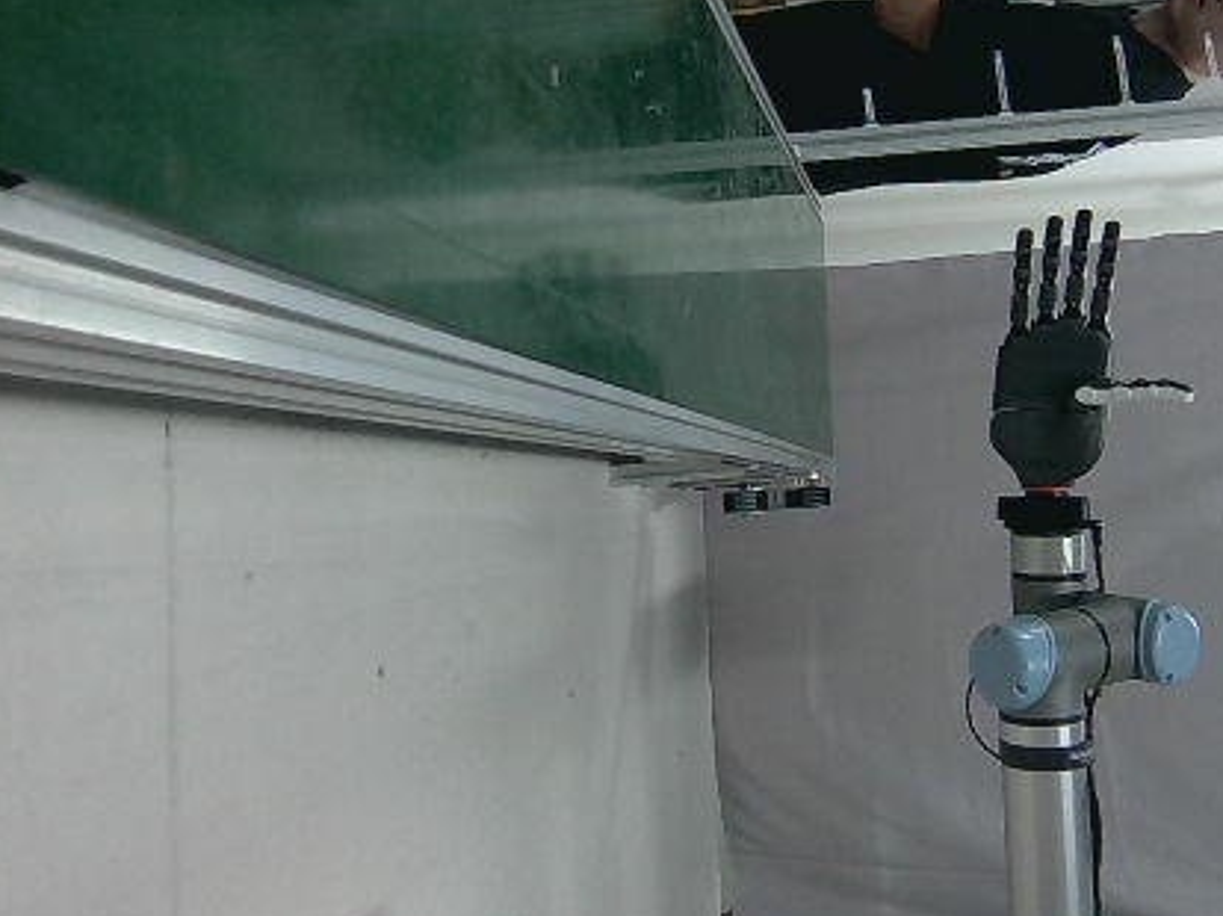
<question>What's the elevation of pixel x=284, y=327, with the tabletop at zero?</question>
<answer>0.000m</answer>
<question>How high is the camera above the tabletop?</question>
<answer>0.134m</answer>
